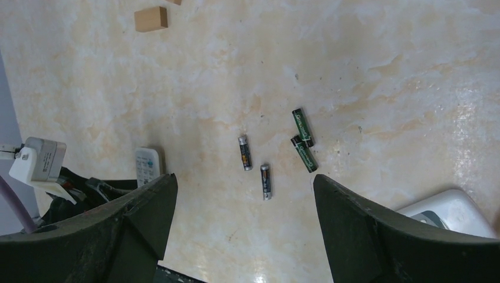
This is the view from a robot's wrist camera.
The gripper tips — how far from the white remote control? [metres] Tell me briefly.
0.277 m away.
